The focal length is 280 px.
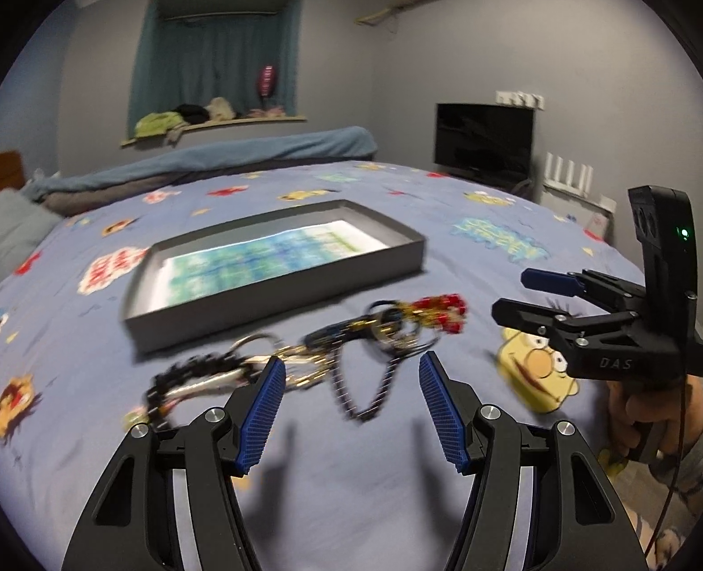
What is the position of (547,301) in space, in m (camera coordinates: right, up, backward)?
(0.209, -0.016, -0.241)

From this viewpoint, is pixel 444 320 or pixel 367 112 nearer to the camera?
pixel 444 320

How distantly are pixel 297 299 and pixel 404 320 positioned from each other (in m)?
0.088

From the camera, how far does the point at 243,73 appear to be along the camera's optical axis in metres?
2.059

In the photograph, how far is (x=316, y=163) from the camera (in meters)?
1.190

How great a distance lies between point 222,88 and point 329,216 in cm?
280.0

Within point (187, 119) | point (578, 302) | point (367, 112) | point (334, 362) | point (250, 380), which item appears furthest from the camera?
point (367, 112)

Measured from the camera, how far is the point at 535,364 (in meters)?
0.177

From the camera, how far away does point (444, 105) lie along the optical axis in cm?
143.8

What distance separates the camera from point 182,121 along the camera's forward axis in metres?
1.582

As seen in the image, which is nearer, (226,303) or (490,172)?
(226,303)

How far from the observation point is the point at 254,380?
0.495 ft

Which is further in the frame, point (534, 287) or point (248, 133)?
point (248, 133)

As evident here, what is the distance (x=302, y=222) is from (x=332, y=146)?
0.987 meters

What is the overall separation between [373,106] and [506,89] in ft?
4.653

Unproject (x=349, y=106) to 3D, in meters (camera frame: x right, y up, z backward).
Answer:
(-0.026, 1.719, -2.236)

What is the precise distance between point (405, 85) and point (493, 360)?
97.05 inches

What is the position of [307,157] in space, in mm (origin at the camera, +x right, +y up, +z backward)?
(-203, 588, -1158)

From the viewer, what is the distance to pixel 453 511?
9.0 cm

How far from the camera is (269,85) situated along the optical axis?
7.015 feet

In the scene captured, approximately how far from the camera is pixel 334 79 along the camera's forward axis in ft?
6.652

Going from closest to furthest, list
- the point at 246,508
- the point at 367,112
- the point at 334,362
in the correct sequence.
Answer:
the point at 246,508 < the point at 334,362 < the point at 367,112

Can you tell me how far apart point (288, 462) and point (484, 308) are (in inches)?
7.90
